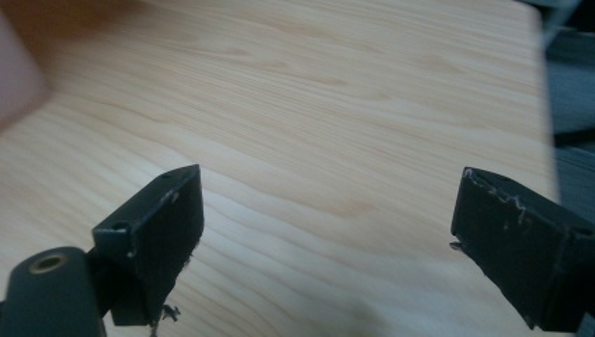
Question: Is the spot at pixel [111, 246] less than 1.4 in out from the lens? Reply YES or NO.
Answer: NO

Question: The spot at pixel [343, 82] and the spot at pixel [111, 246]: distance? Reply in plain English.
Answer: That's roughly 8.0 in.

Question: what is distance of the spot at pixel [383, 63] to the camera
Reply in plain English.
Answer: Roughly 9.9 in from the viewpoint.

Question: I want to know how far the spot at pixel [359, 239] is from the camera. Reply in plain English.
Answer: 5.9 in from the camera.

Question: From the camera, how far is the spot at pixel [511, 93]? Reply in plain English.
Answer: About 9.3 in from the camera.

